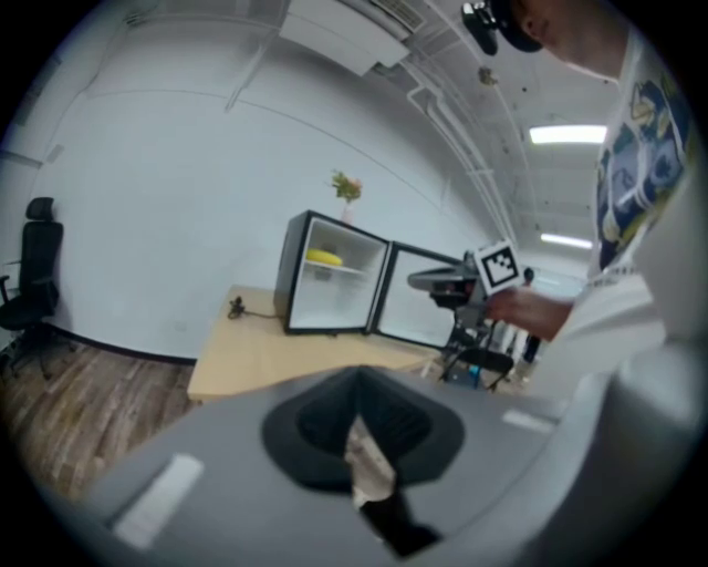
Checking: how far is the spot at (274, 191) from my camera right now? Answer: 1076 mm from the camera.
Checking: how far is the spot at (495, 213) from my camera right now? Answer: 2546 mm from the camera.
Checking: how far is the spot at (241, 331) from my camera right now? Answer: 547 mm from the camera.
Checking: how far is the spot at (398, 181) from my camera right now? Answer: 1659 mm from the camera.
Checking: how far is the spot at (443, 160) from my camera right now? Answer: 2021 mm from the camera.
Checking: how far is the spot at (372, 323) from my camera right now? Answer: 775 mm from the camera.
